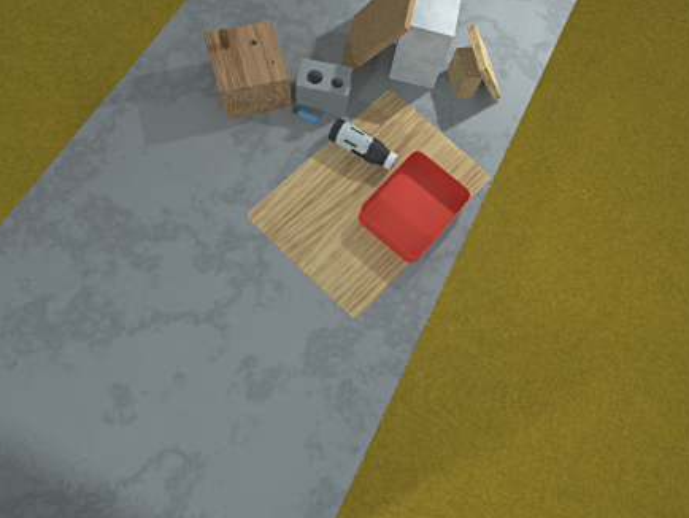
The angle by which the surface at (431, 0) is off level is 0°.
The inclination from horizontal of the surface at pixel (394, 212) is 0°.
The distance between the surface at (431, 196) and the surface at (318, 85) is 27.6 cm.
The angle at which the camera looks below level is 72°.
